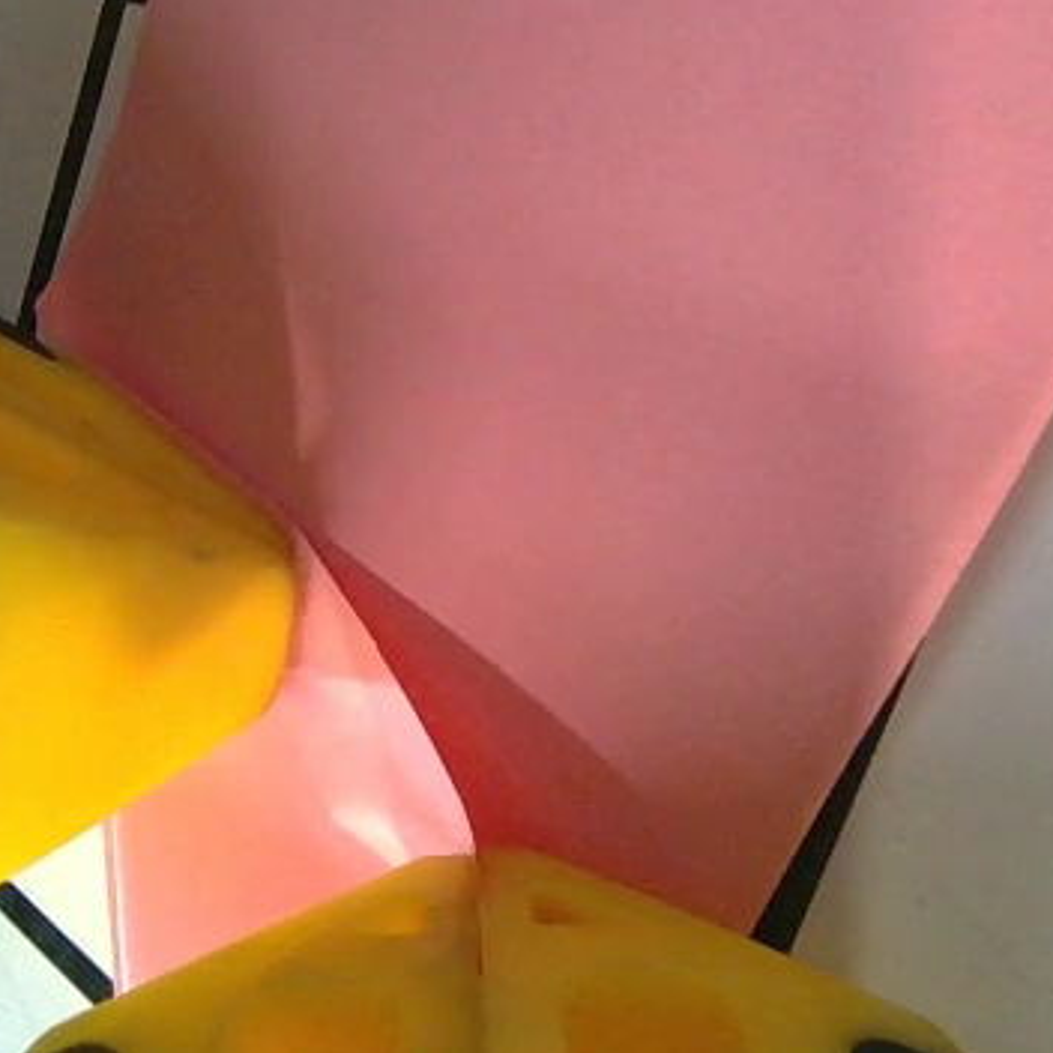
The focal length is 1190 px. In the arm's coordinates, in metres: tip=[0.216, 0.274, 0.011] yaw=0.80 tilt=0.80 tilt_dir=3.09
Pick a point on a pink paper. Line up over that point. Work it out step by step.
Pink paper: at (647, 166)
Spot straight below the gripper: (508, 909)
Error right in the image ≈ 0.016 m
Error up in the image ≈ 0.059 m
Image right, in the arm's axes = (cos(yaw), sin(yaw)) = (cos(0.80), sin(0.80)) = (0.697, 0.717)
Image up, in the arm's axes = (-sin(yaw), cos(yaw)) = (-0.717, 0.697)
Move = error right × image right + error up × image up = 0.016 × (0.697, 0.717) + 0.059 × (-0.717, 0.697) = (-0.031, 0.053) m
New position = tip + move = (0.216, 0.274) + (-0.031, 0.053) = (0.185, 0.327) m
Distance to move = √((-0.031)² + 0.053²) = 0.061 m
Lined up before moving (within 0.02 m)? 0.061 ≥ 0.02, so no
